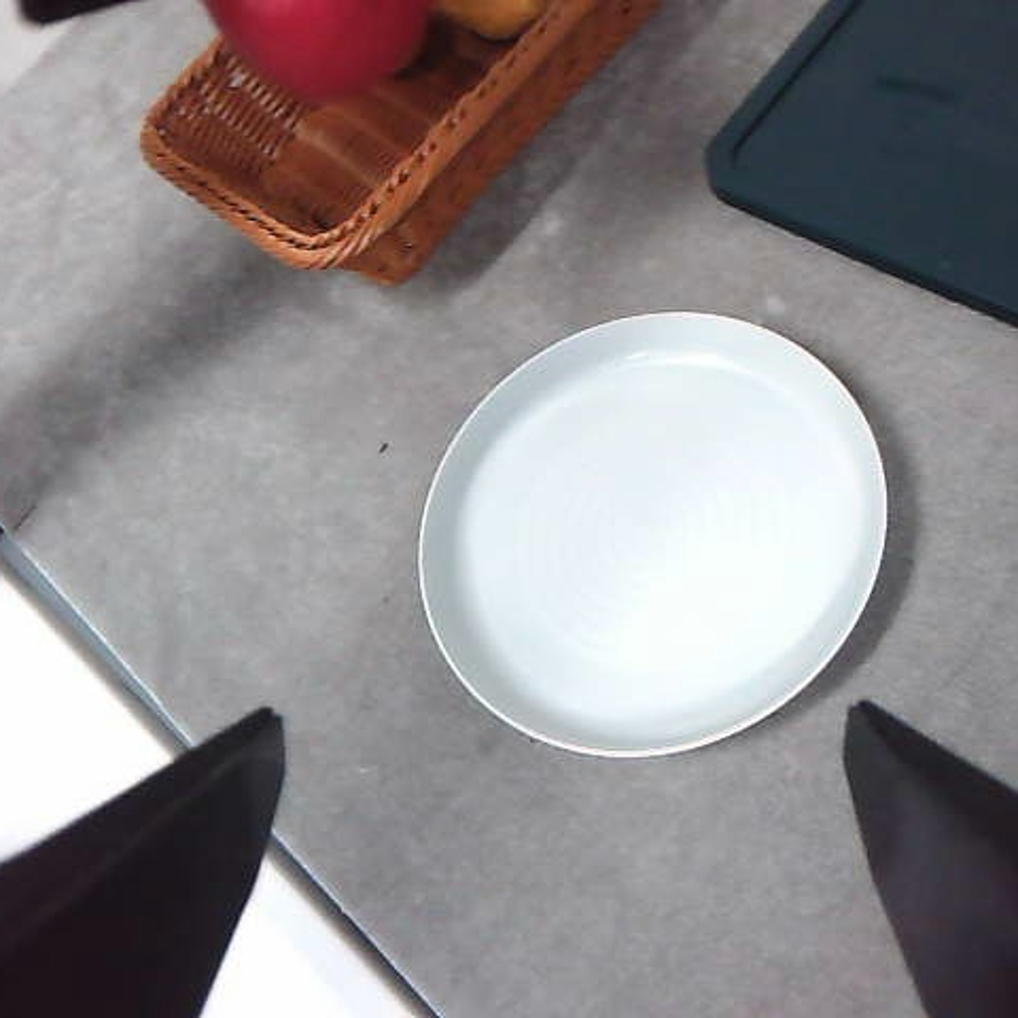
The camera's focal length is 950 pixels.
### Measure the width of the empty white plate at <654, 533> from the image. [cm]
18.5

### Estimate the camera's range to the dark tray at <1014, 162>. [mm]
395

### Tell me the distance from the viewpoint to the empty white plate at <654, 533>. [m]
0.383

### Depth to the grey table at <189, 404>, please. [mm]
508

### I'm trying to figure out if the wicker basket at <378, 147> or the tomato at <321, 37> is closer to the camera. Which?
tomato

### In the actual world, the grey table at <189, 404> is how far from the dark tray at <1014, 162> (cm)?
40.9

